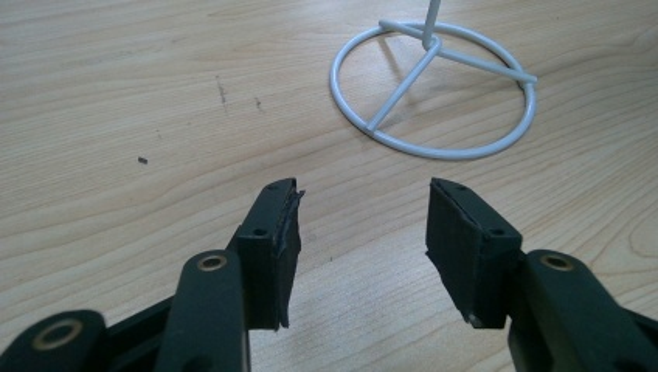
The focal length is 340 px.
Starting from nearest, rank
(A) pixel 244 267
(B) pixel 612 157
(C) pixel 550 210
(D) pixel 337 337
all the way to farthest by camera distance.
(A) pixel 244 267 → (D) pixel 337 337 → (C) pixel 550 210 → (B) pixel 612 157

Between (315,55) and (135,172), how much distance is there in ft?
0.483

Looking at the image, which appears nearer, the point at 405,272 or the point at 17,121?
the point at 405,272

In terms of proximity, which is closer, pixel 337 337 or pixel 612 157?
pixel 337 337

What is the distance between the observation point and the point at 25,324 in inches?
5.72

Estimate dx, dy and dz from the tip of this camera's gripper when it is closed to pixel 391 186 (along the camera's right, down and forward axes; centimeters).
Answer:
(2.5, -0.7, 7.2)

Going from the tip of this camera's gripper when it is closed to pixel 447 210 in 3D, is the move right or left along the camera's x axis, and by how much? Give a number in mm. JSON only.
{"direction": "right", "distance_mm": 22}

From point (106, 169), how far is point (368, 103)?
0.163 meters

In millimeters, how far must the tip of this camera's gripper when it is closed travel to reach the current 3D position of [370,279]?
57

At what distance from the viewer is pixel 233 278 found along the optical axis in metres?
0.064

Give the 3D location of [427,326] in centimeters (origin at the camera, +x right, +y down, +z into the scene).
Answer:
(4.3, 6.1, 14.6)

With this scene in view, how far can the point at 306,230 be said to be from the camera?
17.1cm

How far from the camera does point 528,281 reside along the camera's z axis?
66mm

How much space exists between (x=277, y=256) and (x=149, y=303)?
4.33 inches

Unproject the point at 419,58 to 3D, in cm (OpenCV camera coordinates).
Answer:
(6.7, -9.5, 24.9)

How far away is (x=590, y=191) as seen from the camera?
185 mm

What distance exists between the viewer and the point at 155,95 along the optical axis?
22.5 centimetres

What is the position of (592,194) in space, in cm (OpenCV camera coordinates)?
(14.4, 0.5, 18.4)

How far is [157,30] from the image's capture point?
267 millimetres

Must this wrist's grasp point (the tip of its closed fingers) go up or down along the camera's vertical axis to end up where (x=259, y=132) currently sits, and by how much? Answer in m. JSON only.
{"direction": "up", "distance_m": 0.041}

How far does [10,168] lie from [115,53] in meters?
0.109

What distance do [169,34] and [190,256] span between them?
192 millimetres

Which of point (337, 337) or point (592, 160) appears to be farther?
point (592, 160)

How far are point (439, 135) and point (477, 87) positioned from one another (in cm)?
5.6

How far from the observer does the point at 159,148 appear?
0.200 meters

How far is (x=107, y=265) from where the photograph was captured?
160mm

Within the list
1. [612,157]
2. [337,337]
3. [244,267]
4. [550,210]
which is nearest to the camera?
[244,267]
